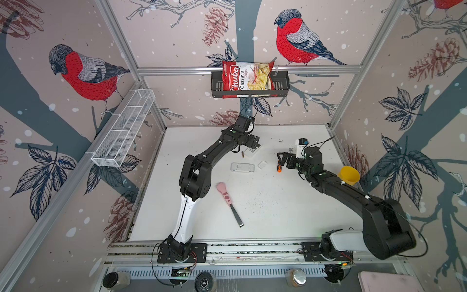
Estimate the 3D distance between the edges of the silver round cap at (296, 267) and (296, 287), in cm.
5.6
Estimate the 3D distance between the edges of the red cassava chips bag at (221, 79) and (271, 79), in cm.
25.0
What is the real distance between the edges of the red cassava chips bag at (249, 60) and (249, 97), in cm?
17.4
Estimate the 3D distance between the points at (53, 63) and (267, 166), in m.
0.966
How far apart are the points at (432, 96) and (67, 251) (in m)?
1.335
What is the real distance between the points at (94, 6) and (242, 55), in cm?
63.9
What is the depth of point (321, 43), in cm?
87.8
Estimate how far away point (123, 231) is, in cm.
84.8
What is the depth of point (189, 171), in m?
0.577
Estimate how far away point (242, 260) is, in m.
0.732
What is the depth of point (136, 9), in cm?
76.4
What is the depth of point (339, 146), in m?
1.177
